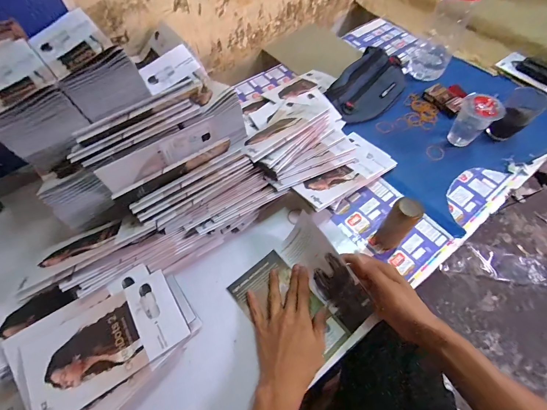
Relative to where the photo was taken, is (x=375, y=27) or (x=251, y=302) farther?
(x=375, y=27)

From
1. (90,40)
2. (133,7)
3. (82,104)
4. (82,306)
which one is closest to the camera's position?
(82,306)

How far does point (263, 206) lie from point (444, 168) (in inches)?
15.45

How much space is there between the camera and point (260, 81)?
703mm

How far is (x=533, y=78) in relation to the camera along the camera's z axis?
25.70 inches

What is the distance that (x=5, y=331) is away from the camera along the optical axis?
0.356 meters

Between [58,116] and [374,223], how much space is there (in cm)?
52.5

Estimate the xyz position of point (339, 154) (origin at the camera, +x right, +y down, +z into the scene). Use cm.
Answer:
(12.4, -9.4, 51.7)

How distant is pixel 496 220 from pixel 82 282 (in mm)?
1570

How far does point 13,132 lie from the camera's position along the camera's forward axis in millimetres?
370

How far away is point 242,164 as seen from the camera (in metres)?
0.417

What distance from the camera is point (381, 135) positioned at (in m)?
0.614

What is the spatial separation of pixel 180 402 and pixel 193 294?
5.44 inches

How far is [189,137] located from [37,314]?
0.320m

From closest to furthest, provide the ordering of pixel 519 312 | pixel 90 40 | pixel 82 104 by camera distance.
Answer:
pixel 82 104 → pixel 90 40 → pixel 519 312

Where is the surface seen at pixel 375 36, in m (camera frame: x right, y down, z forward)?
(0.295, -0.490, 0.797)

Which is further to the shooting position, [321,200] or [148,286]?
[321,200]

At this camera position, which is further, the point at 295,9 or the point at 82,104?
the point at 295,9

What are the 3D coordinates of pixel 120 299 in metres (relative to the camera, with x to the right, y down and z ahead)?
(-0.201, 0.125, 0.360)

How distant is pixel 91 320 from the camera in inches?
13.61

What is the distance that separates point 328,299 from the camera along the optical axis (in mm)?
427

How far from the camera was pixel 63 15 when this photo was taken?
17.43 inches

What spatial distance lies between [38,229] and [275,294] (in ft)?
1.502
